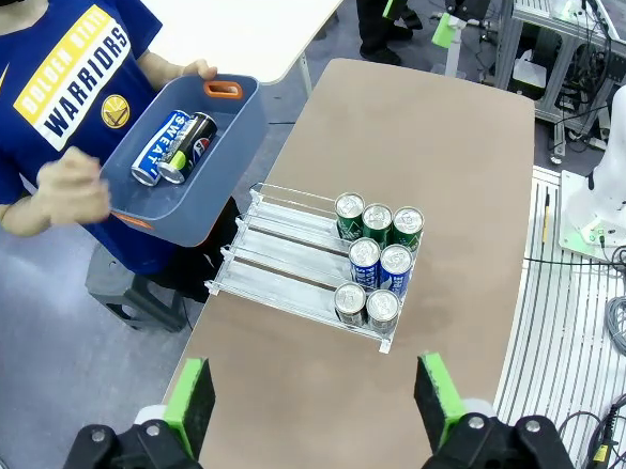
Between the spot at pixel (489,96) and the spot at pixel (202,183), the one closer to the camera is the spot at pixel (202,183).
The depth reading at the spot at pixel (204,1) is 1.39 meters.
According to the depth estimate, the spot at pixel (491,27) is 2.34 meters from the camera.
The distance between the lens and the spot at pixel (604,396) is 0.66 meters.
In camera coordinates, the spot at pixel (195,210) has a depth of 0.50 meters.
